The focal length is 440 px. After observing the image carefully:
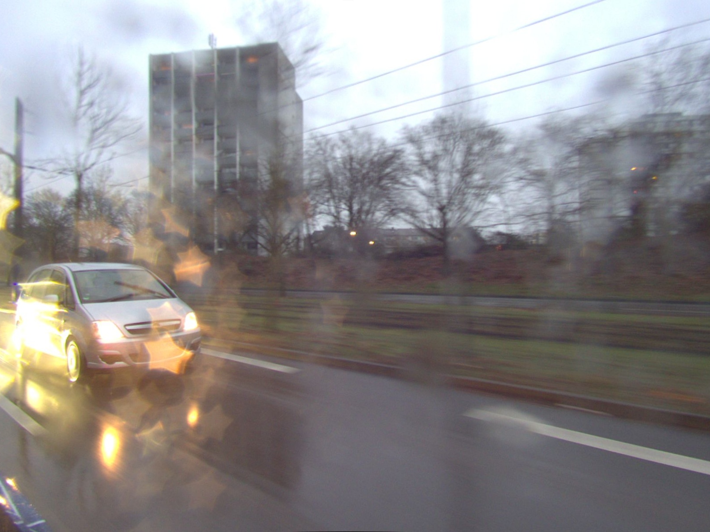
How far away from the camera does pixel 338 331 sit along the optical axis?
983 cm

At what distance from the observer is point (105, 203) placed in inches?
1378

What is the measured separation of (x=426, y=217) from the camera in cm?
3024

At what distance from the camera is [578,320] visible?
11.5 meters

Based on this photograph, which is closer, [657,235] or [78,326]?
[78,326]

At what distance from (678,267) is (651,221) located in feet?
9.10

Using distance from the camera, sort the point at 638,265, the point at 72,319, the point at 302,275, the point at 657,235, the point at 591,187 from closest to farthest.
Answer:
1. the point at 72,319
2. the point at 638,265
3. the point at 657,235
4. the point at 591,187
5. the point at 302,275

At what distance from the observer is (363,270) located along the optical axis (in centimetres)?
3450

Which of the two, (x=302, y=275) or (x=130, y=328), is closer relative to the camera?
(x=130, y=328)

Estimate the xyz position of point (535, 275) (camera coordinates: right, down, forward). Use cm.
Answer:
(1073, 57, 2634)

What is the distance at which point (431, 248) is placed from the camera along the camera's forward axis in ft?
113

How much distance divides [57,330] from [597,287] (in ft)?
79.5

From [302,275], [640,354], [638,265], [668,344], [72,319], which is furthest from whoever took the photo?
[302,275]

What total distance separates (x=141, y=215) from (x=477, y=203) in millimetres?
36972

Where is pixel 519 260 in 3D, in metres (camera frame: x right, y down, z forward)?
(10.77, -0.37, 29.08)

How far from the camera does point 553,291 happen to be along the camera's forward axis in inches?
948

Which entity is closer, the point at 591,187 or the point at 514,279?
the point at 514,279

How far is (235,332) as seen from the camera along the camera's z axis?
9465mm

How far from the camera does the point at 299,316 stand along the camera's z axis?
13.0m

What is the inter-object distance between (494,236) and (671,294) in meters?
13.6

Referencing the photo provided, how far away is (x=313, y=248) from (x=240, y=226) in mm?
14631

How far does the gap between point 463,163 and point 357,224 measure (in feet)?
107

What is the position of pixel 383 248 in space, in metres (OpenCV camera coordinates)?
(2.34, -1.47, 36.93)
